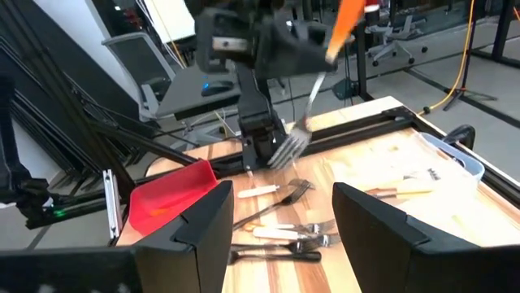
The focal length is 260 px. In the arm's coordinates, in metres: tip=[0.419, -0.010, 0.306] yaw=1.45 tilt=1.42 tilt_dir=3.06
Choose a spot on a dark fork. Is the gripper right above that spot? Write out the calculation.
Dark fork: pixel (291, 198)
Going straight down, the gripper lands: below the picture
Offset right in the picture ≈ -0.027 m
Offset up in the picture ≈ 0.331 m
Picture right, in the arm's axes = (cos(yaw), sin(yaw)) = (cos(1.45), sin(1.45)) = (0.121, 0.993)
Picture up, in the arm's axes = (-sin(yaw), cos(yaw)) = (-0.993, 0.121)
Move = offset right * picture right + offset up * picture up = -0.027 * (0.121, 0.993) + 0.331 * (-0.993, 0.121) = (-0.332, 0.013) m
Target = tip + move = (0.419, -0.010) + (-0.332, 0.013) = (0.087, 0.003) m
Distance to move = sqrt((-0.332)^2 + 0.013^2) = 0.332 m
Lined up (within 0.02 m)? 0.332 >= 0.02, so no
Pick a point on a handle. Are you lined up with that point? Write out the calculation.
Handle: pixel (262, 232)
Going straight down, the gripper lands: below the picture
Offset right in the picture ≈ -0.087 m
Offset up in the picture ≈ 0.256 m
Picture right, in the arm's axes = (cos(yaw), sin(yaw)) = (cos(1.45), sin(1.45)) = (0.121, 0.993)
Picture up, in the arm's axes = (-sin(yaw), cos(yaw)) = (-0.993, 0.121)
Move = offset right * picture right + offset up * picture up = -0.087 * (0.121, 0.993) + 0.256 * (-0.993, 0.121) = (-0.265, -0.055) m
Target = tip + move = (0.419, -0.010) + (-0.265, -0.055) = (0.154, -0.065) m
Distance to move = sqrt((-0.265)^2 + (-0.055)^2) = 0.271 m
Lined up (within 0.02 m)? 0.271 >= 0.02, so no
